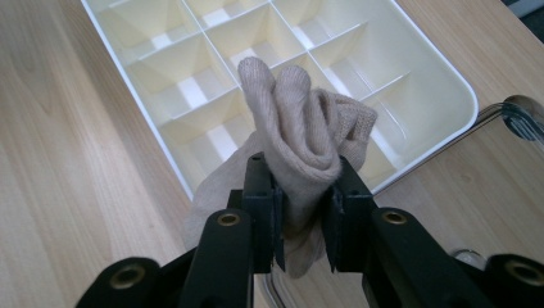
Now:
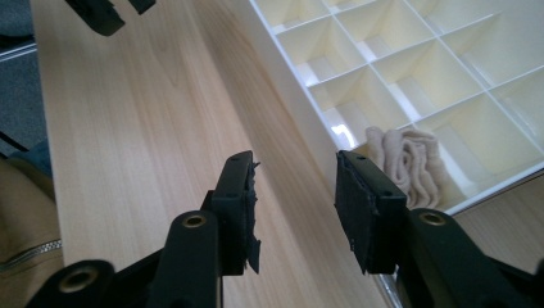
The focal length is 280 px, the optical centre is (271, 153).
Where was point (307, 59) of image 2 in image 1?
[192, 73]
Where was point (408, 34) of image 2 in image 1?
[287, 44]
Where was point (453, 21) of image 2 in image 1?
[335, 24]
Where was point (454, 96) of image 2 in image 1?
hidden
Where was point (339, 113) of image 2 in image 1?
[226, 130]
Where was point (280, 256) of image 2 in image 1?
hidden
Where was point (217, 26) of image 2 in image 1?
[93, 37]
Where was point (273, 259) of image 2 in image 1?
hidden
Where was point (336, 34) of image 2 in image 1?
[210, 50]
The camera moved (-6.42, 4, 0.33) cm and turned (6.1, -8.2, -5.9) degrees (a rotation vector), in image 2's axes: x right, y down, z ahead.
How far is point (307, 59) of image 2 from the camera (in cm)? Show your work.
In image 1: (192, 73)
Lens distortion: small
Without the rotation = (192, 73) rotated by (-6.1, 8.2, 5.9) degrees = (242, 101)
Parallax in x = 242 - 307 = -65 px
Pixels from centre = 242 - 271 = -29 px
Depth = (focal length * move right - pixels from centre * move ahead) / parallax = (280 * (-6.42) - (-29) * 0.33) / (-65) = (-1797.6 - (-9.57)) / (-65) = -1788.03 / (-65) = 27.5 cm
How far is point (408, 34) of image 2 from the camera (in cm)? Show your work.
In image 1: (287, 44)
Lens distortion: small
Without the rotation = (287, 44) rotated by (-6.1, 8.2, 5.9) degrees = (336, 79)
Parallax in x = 336 - 408 = -72 px
Pixels from centre = 336 - 271 = 65 px
Depth = (focal length * move right - pixels from centre * move ahead) / parallax = (280 * (-6.42) - 65 * 0.33) / (-72) = (-1797.6 - 21.45) / (-72) = -1819.05 / (-72) = 25.3 cm
